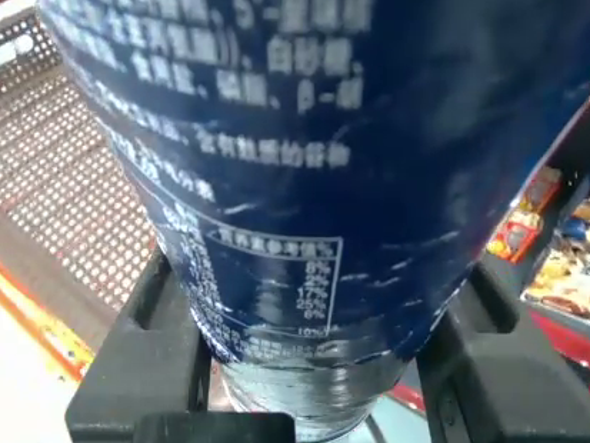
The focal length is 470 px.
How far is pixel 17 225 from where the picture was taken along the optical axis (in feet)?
1.519

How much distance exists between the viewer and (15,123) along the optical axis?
1.756ft

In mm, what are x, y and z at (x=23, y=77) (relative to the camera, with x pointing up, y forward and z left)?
(178, 562, 338)

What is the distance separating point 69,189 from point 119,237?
3.34 inches

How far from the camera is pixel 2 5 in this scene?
0.540 metres

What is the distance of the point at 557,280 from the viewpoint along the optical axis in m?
0.712

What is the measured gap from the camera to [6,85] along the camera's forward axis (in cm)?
55.1

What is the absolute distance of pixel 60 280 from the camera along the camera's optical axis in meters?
0.415

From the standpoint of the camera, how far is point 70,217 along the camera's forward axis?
1.582ft

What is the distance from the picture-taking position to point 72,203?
1.612ft

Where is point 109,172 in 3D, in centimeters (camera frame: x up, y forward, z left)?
(5.5, 51.9, 21.1)

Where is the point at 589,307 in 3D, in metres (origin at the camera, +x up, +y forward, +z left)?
(-0.128, 0.722, -0.431)

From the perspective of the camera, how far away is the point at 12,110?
0.544 meters
